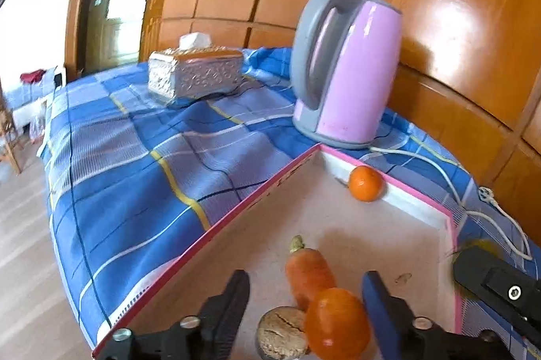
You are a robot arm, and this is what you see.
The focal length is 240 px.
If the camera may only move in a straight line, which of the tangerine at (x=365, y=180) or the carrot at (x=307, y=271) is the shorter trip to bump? the carrot
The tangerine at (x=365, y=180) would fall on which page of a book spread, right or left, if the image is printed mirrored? left
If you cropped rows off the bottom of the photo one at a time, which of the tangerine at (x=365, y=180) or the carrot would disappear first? the carrot
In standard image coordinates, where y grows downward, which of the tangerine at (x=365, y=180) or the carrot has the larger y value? the carrot
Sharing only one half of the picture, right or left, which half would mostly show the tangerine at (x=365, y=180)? right
